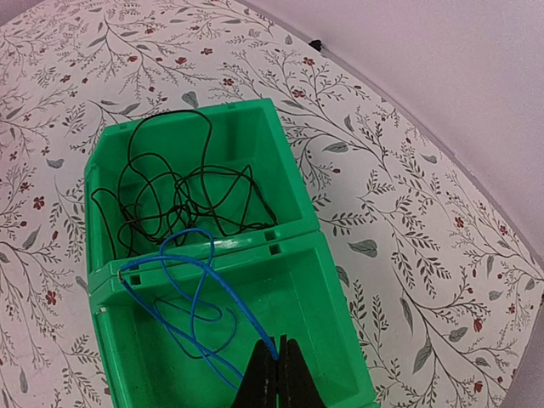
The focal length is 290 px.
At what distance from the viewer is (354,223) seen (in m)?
0.28

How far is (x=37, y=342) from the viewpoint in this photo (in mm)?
185

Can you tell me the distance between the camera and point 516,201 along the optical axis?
325mm

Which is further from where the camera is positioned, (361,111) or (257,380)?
(361,111)

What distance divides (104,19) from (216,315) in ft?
1.68

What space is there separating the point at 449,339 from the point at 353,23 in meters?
0.43

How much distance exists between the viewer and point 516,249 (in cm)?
30.6

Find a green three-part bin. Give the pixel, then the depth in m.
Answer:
(289, 162), 0.208 m

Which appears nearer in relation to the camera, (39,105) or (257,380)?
(257,380)

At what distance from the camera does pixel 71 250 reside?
9.02 inches

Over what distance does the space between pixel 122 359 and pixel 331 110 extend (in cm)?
34.0

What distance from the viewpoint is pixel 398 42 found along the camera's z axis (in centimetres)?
33.4

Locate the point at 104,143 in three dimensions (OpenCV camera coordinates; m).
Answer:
(-0.137, -0.047, 0.204)

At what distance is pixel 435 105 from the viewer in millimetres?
356

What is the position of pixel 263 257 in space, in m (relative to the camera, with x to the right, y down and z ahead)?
(-0.006, 0.034, 0.175)

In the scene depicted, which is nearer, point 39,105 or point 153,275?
point 153,275

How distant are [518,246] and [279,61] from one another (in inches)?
17.17

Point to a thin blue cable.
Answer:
(191,293)

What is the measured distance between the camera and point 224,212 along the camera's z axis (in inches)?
10.43
